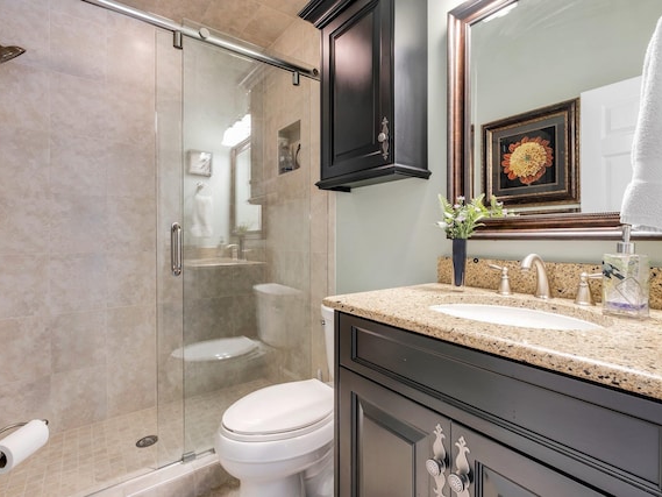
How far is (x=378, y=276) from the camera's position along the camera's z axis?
1.61 metres

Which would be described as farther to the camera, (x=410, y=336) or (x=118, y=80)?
(x=118, y=80)

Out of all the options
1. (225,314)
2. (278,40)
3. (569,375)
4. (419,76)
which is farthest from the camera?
(278,40)

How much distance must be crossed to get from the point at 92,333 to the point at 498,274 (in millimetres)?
2234

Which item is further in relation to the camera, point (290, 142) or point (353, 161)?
point (290, 142)

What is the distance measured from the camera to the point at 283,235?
2017 millimetres

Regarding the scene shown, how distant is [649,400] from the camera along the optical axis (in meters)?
0.42

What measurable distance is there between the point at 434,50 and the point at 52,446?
271cm

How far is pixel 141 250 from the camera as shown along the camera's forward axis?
2.17 metres

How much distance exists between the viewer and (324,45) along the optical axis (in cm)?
157

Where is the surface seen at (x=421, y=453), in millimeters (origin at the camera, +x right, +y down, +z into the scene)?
(193, 434, 706)

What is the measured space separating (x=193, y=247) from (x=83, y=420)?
1.32m

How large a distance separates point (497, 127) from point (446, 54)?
1.26ft

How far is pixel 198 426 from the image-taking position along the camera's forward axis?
5.50 ft

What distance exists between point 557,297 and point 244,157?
5.23 ft

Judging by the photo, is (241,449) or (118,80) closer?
(241,449)

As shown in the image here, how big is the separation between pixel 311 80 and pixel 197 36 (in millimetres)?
650

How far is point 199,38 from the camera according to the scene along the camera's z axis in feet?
5.21

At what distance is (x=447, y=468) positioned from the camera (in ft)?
2.14

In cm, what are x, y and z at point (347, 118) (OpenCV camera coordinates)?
(7, -56, 144)

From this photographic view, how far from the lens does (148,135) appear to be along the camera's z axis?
219cm

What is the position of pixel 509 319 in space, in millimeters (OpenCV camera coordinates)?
(516, 205, 955)

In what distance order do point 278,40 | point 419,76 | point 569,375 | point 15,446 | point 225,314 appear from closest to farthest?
point 569,375 → point 15,446 → point 419,76 → point 225,314 → point 278,40
